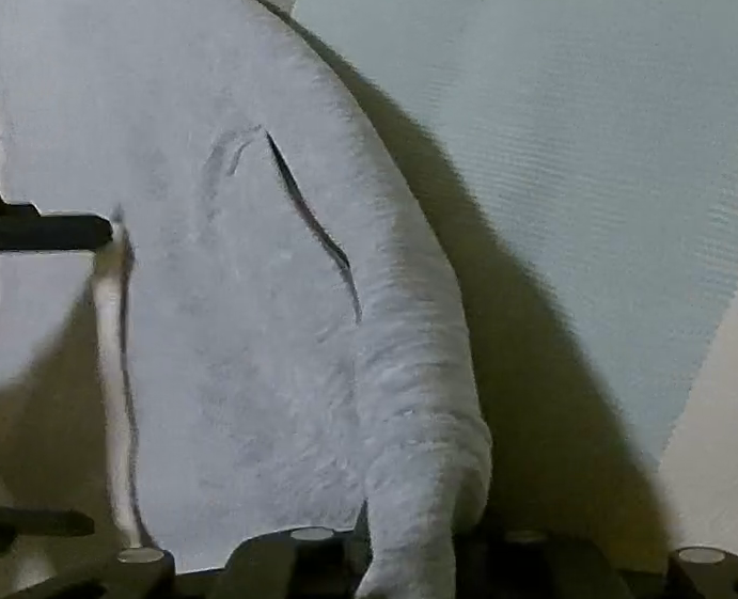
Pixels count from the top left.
Is the separation between the spot at pixel <188, 478> and the camera under 0.36 m?
[1] Yes [2] No
[1] Yes
Would the cloth at <220, 268> be more than 0.4 m from the camera in this shot?
[1] No [2] Yes
[1] No
Give the 3D distance separating the cloth at <220, 268> and the spot at pixel <408, 341>.
[1] 0.090 m [2] 0.193 m
[1] 0.090 m
